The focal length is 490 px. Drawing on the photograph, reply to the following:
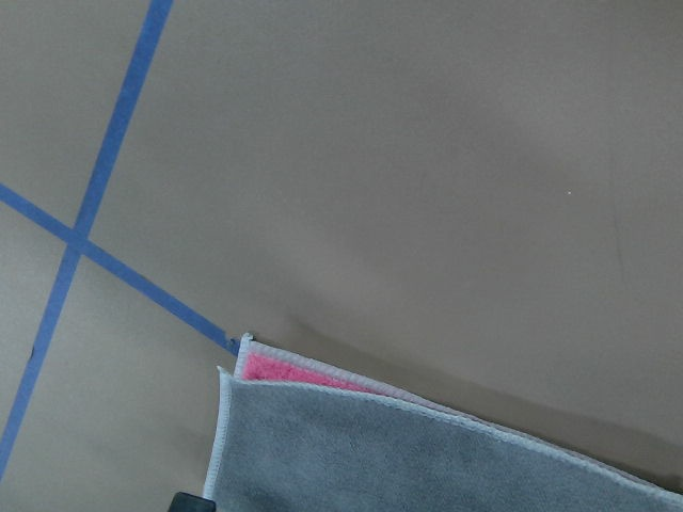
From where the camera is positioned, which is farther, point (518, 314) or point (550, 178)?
point (518, 314)

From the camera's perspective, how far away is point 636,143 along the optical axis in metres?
0.20

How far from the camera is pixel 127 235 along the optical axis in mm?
273

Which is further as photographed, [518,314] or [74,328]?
[74,328]

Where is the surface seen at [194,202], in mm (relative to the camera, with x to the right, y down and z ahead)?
(-77, -27, 256)

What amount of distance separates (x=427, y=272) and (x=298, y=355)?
0.278 ft

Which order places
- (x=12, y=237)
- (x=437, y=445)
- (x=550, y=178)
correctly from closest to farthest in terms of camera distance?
(x=550, y=178), (x=437, y=445), (x=12, y=237)

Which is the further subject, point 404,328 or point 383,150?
point 404,328

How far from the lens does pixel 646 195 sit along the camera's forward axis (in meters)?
0.21

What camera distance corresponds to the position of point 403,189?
22.9cm

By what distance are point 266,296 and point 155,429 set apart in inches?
5.10

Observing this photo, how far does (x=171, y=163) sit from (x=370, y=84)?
11.0 cm

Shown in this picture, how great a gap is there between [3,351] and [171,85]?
8.65 inches

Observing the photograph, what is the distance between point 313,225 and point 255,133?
5.2 cm

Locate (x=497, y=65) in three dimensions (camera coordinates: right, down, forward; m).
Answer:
(0.065, -0.078, 0.204)

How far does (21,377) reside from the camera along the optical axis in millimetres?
328

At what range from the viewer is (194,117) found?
242mm

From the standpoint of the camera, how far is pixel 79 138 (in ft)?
0.86

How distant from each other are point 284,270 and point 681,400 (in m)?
0.20

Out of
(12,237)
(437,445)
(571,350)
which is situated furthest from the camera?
(12,237)

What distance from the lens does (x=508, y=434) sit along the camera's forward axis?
0.24 meters

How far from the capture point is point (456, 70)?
0.21m

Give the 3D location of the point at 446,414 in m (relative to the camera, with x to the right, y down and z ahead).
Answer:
(0.053, 0.081, 0.248)
